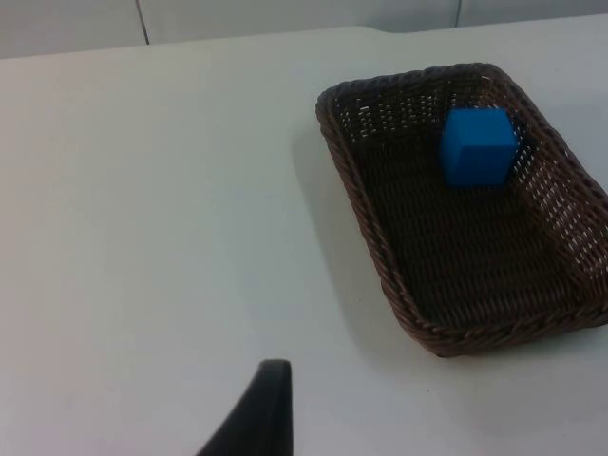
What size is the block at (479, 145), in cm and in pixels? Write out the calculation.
Actual size ~ 6.9 cm
Endpoints: (479, 108), (479, 185)
Size in pixels = 185 - 108 = 77 px
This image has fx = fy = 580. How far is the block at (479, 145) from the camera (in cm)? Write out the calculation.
Distance from the camera = focal length * actual size / size in pixels = 580 * 6.9 / 77 = 52.0 cm
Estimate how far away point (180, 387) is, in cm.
42.8
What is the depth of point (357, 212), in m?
0.45
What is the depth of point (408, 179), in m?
0.55
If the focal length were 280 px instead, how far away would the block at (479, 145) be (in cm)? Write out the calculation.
Distance from the camera = focal length * actual size / size in pixels = 280 * 6.9 / 77 = 25.1 cm
